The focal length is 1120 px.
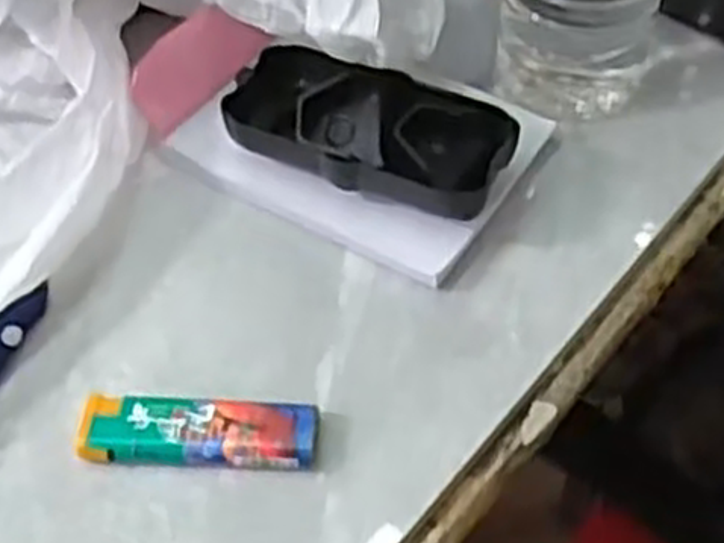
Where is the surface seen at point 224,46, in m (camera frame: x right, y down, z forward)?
(-0.056, -0.093, 0.460)

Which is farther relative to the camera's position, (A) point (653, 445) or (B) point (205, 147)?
(A) point (653, 445)

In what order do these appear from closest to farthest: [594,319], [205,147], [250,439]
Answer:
[250,439], [594,319], [205,147]

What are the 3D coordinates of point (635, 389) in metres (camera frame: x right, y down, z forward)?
(0.161, 0.069, 0.659)

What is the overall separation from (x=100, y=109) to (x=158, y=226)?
0.052 metres

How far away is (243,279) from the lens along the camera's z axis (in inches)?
16.65

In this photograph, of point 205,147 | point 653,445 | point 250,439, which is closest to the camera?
point 250,439

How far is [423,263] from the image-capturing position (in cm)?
41.5

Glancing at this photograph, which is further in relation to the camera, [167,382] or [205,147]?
[205,147]

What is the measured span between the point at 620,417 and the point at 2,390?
1.216 ft

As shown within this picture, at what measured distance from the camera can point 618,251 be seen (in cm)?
42.3

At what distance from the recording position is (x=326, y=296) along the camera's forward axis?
41.4 centimetres

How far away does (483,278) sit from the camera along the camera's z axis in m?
0.414

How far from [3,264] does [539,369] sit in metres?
0.191

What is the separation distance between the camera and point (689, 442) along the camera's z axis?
637 millimetres

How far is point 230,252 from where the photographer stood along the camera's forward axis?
17.01 inches

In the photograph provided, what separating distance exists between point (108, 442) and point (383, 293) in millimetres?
112

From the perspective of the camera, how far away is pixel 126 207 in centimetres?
44.7

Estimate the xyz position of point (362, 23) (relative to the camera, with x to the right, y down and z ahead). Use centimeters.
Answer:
(0.0, -9.0, 40.5)

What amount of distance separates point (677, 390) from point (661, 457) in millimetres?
49

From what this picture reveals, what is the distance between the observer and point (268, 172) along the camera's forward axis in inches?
17.63

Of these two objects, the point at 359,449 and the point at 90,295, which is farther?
the point at 90,295

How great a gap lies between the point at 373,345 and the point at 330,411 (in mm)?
31
